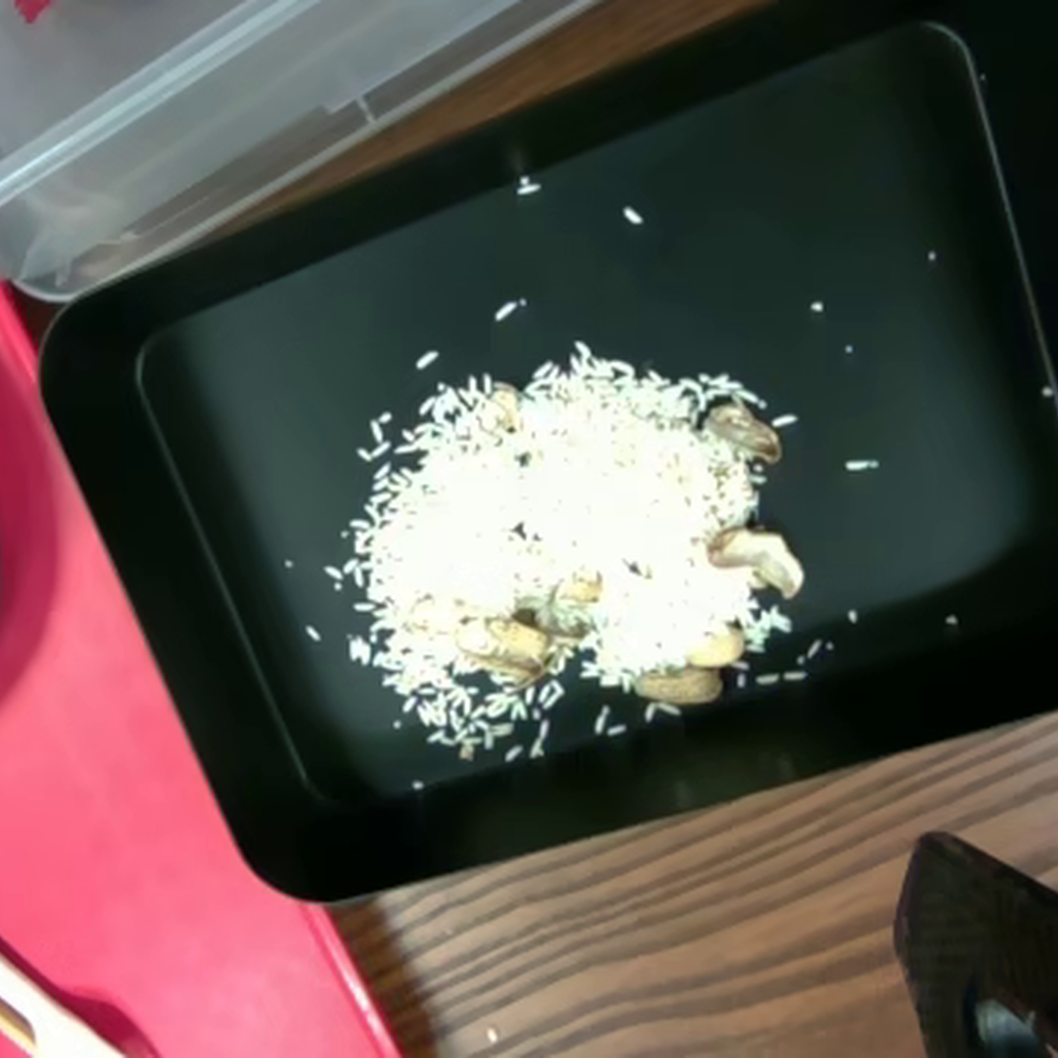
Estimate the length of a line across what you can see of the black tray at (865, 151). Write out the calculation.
True size ≈ 19.6 cm
Edges: (542, 103), (734, 794)
Size in the image = sqrt((734 - 542)^2 + (794 - 103)^2) = 717 px
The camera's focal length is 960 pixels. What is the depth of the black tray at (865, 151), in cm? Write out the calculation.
Depth = focal length * true size / size in the image = 960 * 19.6 / 717 = 26.2 cm
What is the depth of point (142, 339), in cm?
28.6
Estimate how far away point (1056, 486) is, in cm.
26.5
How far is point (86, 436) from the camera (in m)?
0.269
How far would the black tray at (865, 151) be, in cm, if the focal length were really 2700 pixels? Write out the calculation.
Depth = focal length * true size / size in the image = 2700 * 19.6 / 717 = 73.8 cm
